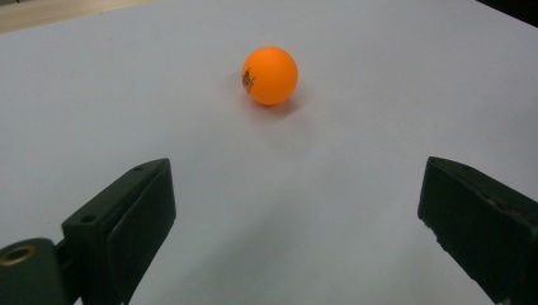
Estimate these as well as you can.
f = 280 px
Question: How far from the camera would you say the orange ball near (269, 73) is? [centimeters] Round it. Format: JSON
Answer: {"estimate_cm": 18}

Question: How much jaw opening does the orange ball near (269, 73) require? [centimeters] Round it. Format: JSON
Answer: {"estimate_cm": 4}

